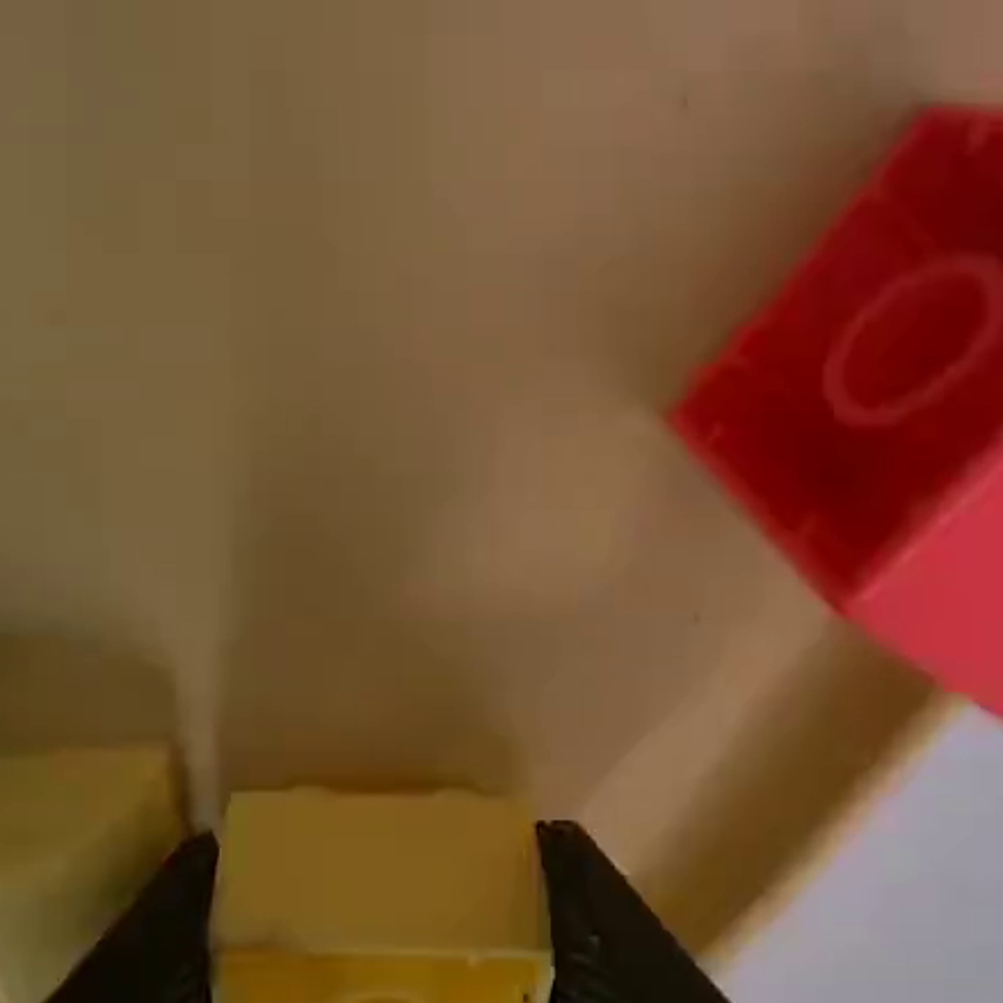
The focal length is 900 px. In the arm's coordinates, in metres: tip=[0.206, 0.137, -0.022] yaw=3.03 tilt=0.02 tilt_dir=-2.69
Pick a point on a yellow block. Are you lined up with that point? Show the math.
Yellow block: pixel (380, 892)
Spot straight below the gripper: (382, 878)
Gap right in the picture ≈ 0.000 m
Gap up in the picture ≈ 0.012 m
Picture right, in the arm's axes = (cos(yaw), sin(yaw)) = (cos(3.03), sin(3.03)) = (-0.994, 0.111)
Picture up, in the arm's axes = (-sin(yaw), cos(yaw)) = (-0.111, -0.994)
Move = gap right × picture right + gap up × picture up = 0.000 × (-0.994, 0.111) + 0.012 × (-0.111, -0.994) = (-0.001, -0.012) m
Target = tip + move = (0.206, 0.137) + (-0.001, -0.012) = (0.205, 0.125) m
Length of the move = √((-0.001)² + (-0.012)²) = 0.012 m
Lined up (within 0.02 m)? 0.012 < 0.02, so yes
